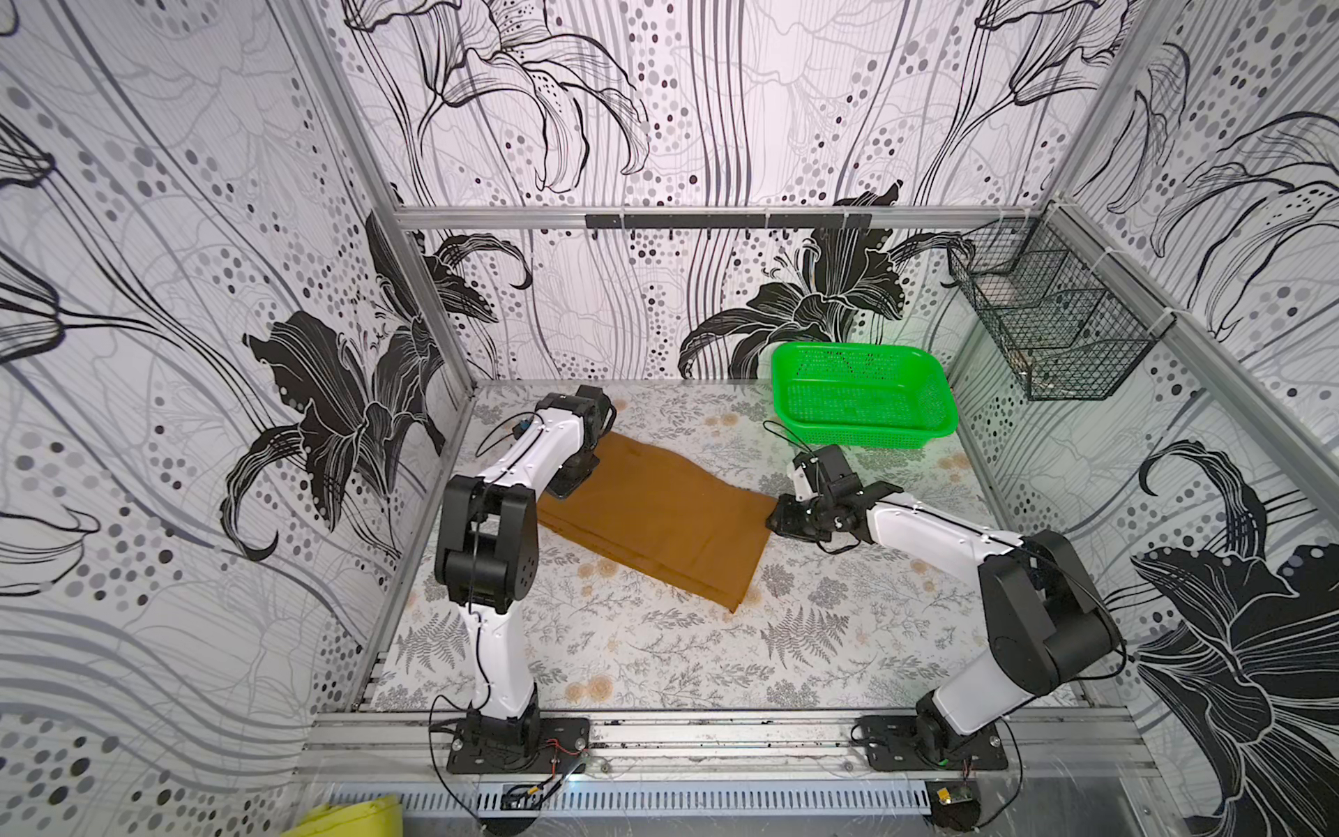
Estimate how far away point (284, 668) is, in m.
0.73
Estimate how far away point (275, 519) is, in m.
0.70
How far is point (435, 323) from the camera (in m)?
1.10
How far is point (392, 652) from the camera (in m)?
0.85
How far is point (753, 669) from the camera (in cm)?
82.4
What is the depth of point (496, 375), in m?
1.26
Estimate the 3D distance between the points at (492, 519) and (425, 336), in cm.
73.3
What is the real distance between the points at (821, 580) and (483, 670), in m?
0.58
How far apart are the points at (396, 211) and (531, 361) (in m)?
0.41
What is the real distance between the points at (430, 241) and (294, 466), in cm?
49.5
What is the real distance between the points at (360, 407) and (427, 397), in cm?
23.0
